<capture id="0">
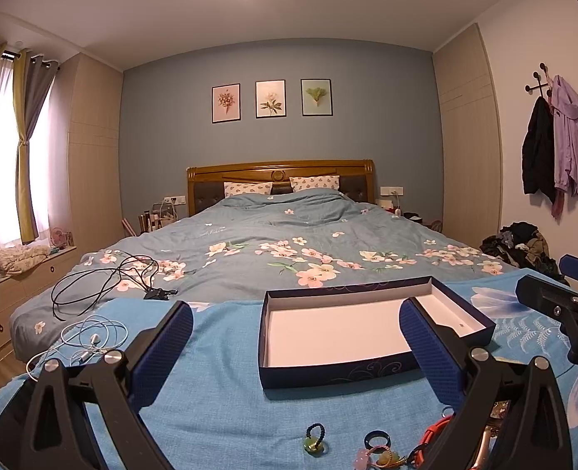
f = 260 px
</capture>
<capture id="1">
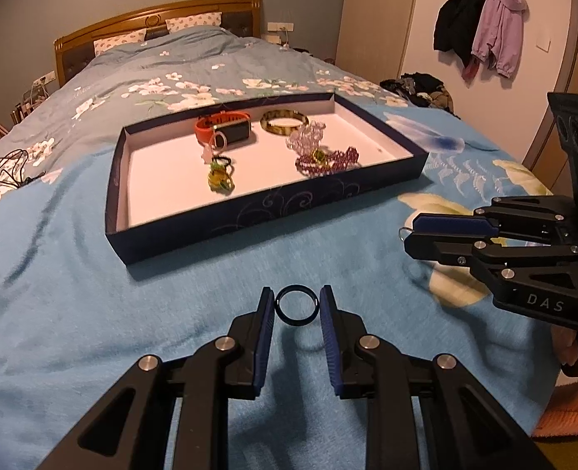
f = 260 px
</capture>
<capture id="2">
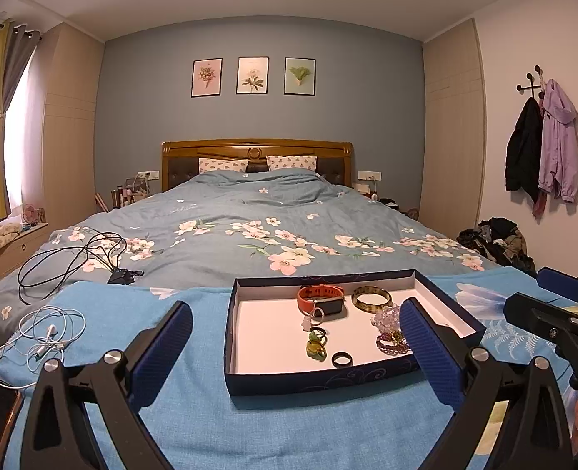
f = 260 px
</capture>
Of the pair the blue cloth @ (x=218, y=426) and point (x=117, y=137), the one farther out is point (x=117, y=137).
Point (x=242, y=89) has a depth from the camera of 2.11 m.
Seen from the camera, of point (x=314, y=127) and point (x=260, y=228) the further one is point (x=314, y=127).
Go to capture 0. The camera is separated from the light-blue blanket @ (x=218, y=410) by 0.20 m.
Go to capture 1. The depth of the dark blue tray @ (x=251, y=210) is 0.18 m.
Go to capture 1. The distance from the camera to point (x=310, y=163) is 0.25 m.
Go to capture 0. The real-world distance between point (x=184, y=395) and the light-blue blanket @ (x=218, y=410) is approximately 0.04 m.
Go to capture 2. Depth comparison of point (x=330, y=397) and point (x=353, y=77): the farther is point (x=353, y=77).
